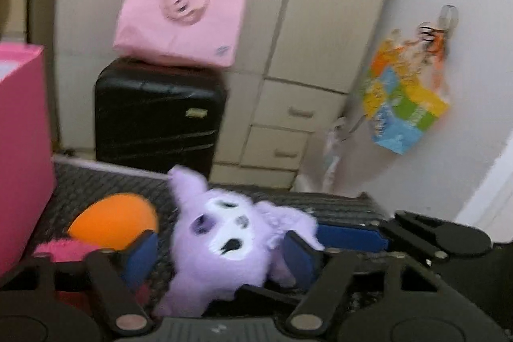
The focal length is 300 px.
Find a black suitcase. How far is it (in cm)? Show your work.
Pixel: (158, 118)
Opposite edges: (95, 109), (219, 125)
Size in pixels = sqrt((219 - 95)^2 + (125 - 109)^2) = 125 px
Real size: about 33.2 cm
Depth = focal length * real size / size in pixels = 300 * 33.2 / 125 = 79.7 cm
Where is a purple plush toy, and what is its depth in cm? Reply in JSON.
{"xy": [227, 239], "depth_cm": 15.8}
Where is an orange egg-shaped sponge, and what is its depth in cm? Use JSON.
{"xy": [112, 223], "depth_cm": 15.8}
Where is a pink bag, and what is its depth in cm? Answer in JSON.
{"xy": [178, 15], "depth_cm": 68.9}
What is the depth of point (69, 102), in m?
0.93
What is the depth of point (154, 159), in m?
0.82
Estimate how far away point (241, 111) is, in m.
1.03
